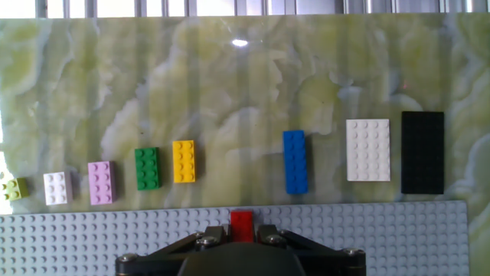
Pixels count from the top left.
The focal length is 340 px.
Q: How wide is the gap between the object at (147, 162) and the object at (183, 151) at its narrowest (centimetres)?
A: 1.0
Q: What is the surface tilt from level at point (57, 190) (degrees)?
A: 3
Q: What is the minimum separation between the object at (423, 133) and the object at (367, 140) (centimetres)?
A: 1.0
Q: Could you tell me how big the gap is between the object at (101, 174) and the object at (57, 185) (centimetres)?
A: 1.8
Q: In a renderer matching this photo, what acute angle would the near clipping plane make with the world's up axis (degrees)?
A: 89
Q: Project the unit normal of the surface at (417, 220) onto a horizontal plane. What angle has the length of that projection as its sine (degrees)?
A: 1
